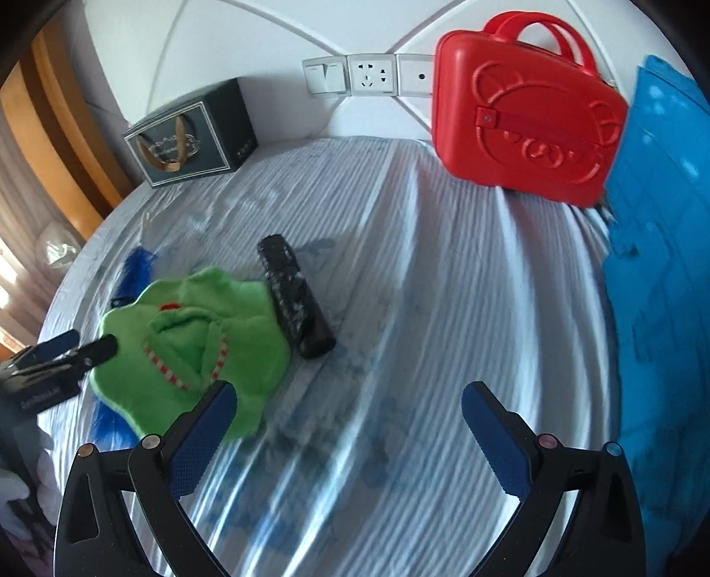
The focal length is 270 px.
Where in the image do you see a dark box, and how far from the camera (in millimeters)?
[191, 138], 388 millimeters

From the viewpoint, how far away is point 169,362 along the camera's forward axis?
21.1 centimetres

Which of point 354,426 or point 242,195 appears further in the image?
point 242,195

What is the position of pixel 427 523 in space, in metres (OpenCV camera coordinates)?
(0.064, 0.180, 0.162)

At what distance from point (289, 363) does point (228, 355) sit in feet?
0.20

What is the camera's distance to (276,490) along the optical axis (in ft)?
0.62

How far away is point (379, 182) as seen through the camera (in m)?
0.38

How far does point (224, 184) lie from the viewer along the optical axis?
0.44 metres

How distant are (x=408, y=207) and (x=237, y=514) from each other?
40.2 centimetres

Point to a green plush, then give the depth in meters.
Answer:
(191,337), 0.238 meters

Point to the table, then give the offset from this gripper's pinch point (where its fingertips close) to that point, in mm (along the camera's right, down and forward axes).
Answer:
(400, 275), offset (53, -65, 159)

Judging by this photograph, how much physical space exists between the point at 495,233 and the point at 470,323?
0.460ft

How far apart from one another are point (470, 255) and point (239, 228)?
1.032 feet

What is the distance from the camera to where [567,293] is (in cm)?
24.8

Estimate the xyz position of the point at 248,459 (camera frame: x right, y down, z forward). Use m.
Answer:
(-0.091, 0.141, 0.205)

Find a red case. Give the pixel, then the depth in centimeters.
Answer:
[524,120], 23.2 centimeters

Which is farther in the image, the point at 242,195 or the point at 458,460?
the point at 242,195

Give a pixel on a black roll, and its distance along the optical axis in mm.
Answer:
(295,295), 256 mm

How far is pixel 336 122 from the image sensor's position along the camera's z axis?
17.78 inches

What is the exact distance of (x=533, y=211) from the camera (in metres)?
0.32

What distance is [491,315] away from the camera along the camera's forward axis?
25.2 cm

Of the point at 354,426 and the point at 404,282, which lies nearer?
the point at 354,426
